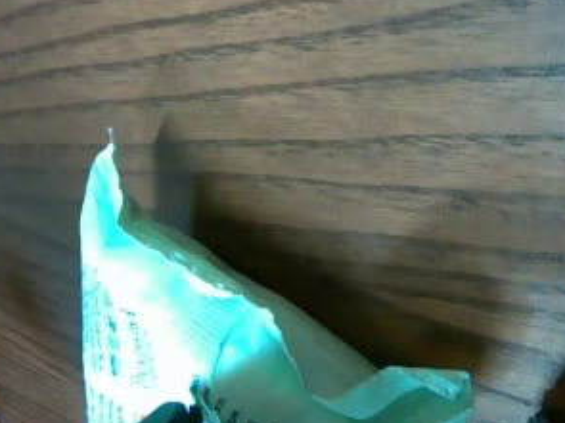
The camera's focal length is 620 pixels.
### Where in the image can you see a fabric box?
fabric box not visible

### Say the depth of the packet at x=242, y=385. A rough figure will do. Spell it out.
ninety-nine millimetres

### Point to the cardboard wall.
no cardboard wall in view

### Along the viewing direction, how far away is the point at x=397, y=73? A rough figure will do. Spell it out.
eighty-eight millimetres

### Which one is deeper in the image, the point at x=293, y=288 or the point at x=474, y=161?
the point at x=293, y=288

